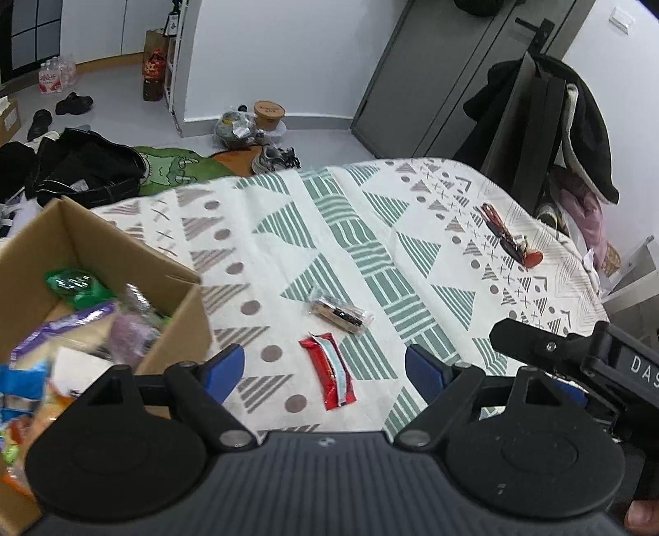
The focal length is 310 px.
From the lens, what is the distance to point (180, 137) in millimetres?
1099

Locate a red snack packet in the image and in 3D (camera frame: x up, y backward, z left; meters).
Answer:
(330, 377), at (-0.087, -0.250, -0.003)

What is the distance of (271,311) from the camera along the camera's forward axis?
0.28m

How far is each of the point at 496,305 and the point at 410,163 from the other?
299mm

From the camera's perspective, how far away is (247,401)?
0.723ft

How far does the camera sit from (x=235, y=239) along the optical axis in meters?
0.31

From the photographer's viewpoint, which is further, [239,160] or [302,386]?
[239,160]

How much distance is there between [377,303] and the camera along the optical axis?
322mm

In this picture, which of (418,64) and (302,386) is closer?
(302,386)

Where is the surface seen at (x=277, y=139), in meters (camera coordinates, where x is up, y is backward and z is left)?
(0.578, -1.201, 0.208)

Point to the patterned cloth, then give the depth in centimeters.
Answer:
(371, 256), 35.7 centimeters

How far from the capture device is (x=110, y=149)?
0.71 meters

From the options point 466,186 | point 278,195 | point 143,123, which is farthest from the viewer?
point 143,123

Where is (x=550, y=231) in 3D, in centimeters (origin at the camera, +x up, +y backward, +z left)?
(9.4, -52.1, -47.7)

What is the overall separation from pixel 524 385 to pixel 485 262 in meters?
0.40

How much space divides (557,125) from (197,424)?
73.9 cm

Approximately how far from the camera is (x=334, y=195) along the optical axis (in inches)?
15.71

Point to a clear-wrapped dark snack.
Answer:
(340, 316)

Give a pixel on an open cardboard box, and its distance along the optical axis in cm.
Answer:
(181, 330), 16.4 cm

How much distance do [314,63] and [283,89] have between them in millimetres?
186

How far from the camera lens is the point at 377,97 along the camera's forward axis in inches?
54.06
